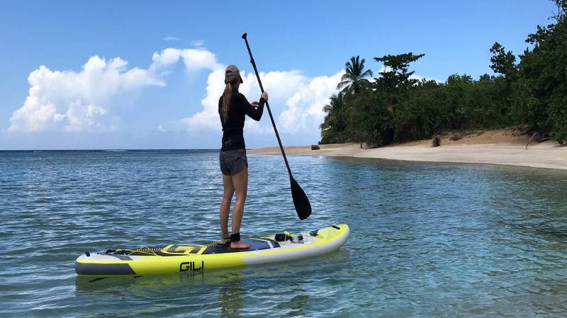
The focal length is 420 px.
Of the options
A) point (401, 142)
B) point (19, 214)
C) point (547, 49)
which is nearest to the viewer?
point (19, 214)

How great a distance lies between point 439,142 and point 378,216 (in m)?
33.0

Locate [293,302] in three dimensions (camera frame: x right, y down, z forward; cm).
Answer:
(12, 168, 498)

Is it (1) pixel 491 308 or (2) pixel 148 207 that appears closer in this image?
(1) pixel 491 308

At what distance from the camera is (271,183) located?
20.4 meters

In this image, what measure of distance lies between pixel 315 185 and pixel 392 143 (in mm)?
35427

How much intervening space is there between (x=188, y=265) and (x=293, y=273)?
4.90 ft

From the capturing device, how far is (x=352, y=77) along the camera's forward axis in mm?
63656

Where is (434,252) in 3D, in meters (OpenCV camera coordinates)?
(2.52, 1.57, 7.10)

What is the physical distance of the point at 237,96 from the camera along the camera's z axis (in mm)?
6008

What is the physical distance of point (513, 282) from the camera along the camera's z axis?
5.47 metres

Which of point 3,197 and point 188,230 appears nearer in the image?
point 188,230

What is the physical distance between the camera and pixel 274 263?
648cm

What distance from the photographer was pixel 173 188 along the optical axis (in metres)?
19.6

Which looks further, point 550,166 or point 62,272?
point 550,166

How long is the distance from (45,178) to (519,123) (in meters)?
36.8

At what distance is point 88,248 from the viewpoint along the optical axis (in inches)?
310

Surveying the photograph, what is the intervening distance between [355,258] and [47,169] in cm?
4043

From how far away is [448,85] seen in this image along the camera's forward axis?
52000 millimetres

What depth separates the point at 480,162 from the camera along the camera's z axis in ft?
92.6

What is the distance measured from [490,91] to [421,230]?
121 feet

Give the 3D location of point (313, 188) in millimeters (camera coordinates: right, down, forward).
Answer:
(1267, 1222, 17828)

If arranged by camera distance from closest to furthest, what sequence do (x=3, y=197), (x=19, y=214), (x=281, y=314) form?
(x=281, y=314), (x=19, y=214), (x=3, y=197)
